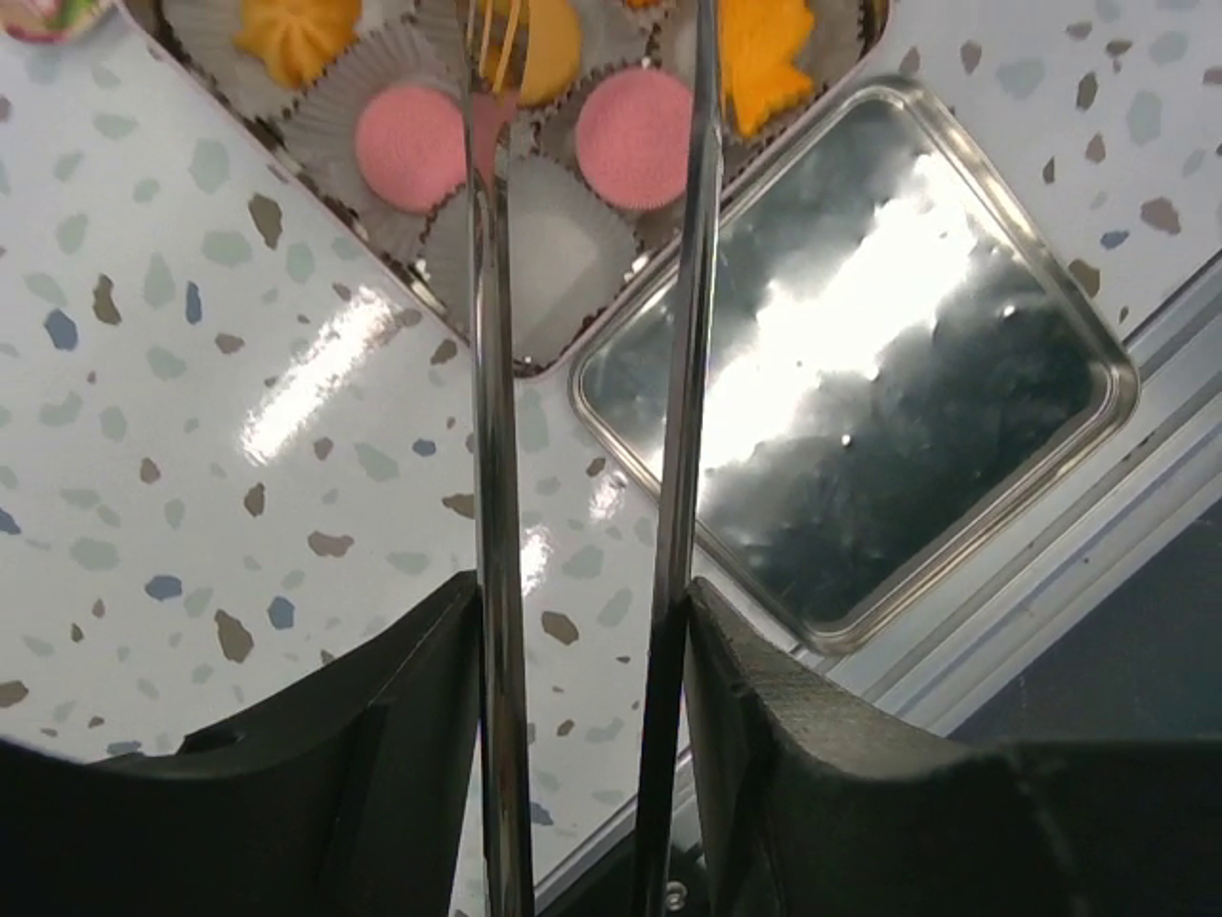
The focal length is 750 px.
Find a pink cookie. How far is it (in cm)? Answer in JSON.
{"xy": [634, 123], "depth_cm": 24.8}
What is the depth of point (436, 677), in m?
0.10
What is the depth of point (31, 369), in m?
0.30
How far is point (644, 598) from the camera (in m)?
0.34
